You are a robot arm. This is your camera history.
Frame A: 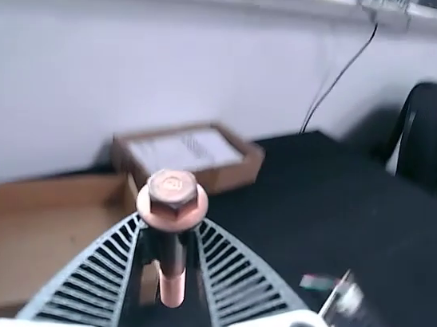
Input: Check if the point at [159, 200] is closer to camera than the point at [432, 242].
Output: yes
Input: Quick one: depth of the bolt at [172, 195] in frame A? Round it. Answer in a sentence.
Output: The photo places the bolt at [172, 195] in frame A at a depth of 10 cm.
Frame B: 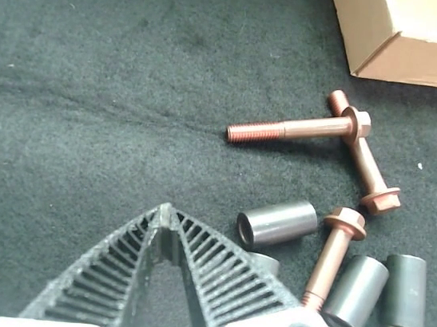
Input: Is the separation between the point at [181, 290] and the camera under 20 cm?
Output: yes
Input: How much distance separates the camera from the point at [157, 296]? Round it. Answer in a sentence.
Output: Seen from the camera, the point at [157, 296] lies at a depth of 15 cm.
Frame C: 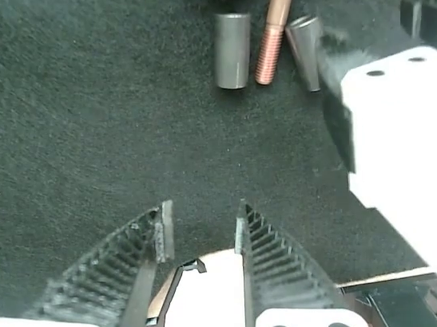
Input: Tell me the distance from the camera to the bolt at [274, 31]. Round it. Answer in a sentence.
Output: Looking through the camera, the bolt at [274, 31] is about 17 cm away.
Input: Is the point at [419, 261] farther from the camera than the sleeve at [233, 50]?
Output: yes
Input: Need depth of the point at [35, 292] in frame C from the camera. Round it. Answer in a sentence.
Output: From where the picture was taken, the point at [35, 292] in frame C is about 25 cm away.
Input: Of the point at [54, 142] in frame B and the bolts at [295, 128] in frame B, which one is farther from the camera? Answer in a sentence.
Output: Comparing how far the bolts at [295, 128] in frame B and the point at [54, 142] in frame B are from the camera, the farther is the bolts at [295, 128] in frame B.
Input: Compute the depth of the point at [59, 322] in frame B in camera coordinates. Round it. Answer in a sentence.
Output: Seen from the camera, the point at [59, 322] in frame B lies at a depth of 7 cm.
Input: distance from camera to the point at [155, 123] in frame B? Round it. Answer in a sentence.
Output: The depth of the point at [155, 123] in frame B is 18 cm.
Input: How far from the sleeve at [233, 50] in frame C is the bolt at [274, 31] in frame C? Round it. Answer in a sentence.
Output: The sleeve at [233, 50] in frame C lies at a distance from the bolt at [274, 31] in frame C of about 2 cm.
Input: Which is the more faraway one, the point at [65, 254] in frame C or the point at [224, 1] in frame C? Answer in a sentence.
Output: Comparing the point at [224, 1] in frame C and the point at [65, 254] in frame C, the more distant object is the point at [65, 254] in frame C.
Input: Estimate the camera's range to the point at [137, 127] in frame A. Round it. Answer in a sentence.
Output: The range from the camera to the point at [137, 127] in frame A is 60 cm.
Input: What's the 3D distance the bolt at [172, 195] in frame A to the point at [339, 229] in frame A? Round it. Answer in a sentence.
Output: The actual distance between the bolt at [172, 195] in frame A and the point at [339, 229] in frame A is close to 52 cm.
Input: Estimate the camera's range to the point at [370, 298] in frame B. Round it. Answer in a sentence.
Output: Measured from the camera, the point at [370, 298] in frame B is 17 cm away.
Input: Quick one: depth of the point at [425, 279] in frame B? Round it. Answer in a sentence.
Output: From the lens, the point at [425, 279] in frame B is about 18 cm away.
